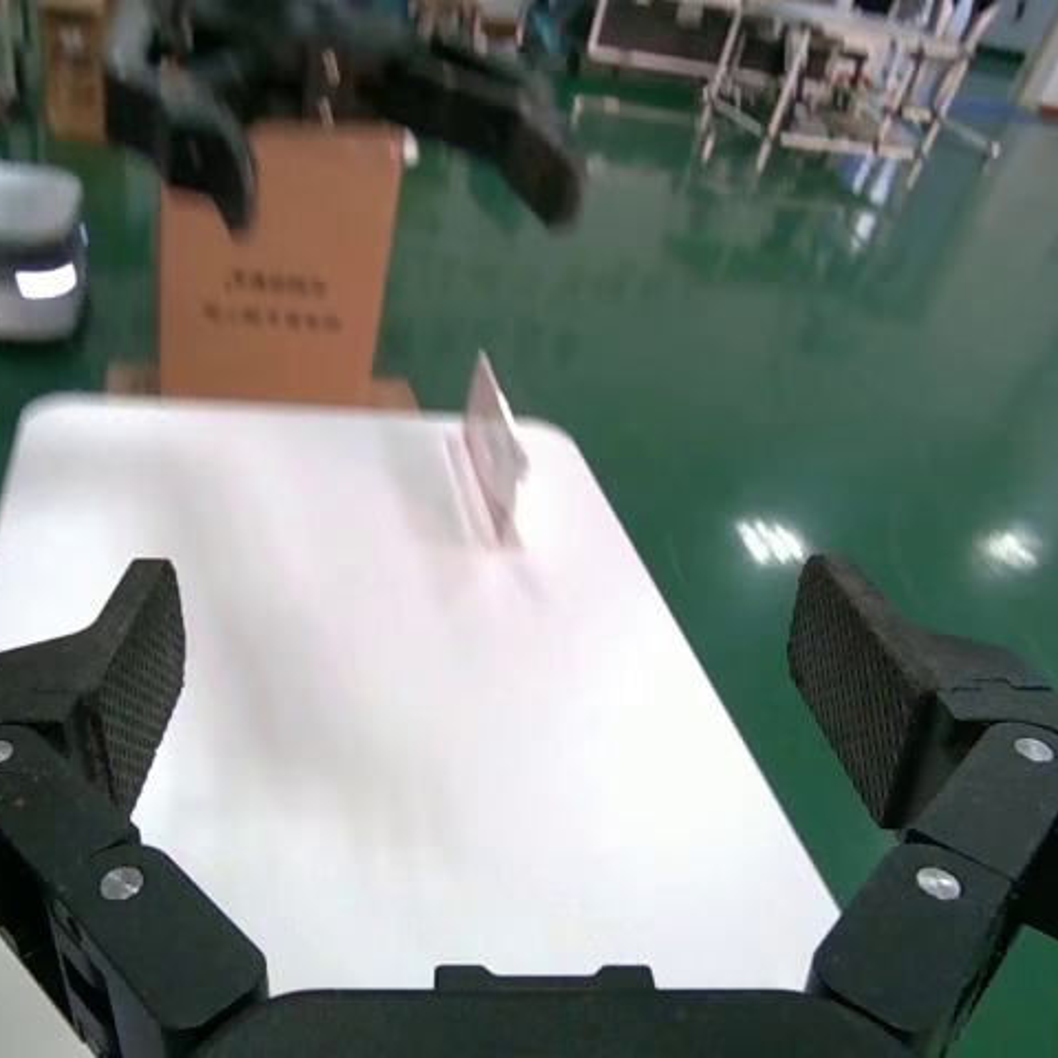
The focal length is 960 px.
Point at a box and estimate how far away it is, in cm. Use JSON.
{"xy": [272, 296], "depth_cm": 190.9}
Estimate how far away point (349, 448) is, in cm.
96.6
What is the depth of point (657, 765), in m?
0.695
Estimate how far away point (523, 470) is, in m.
0.879
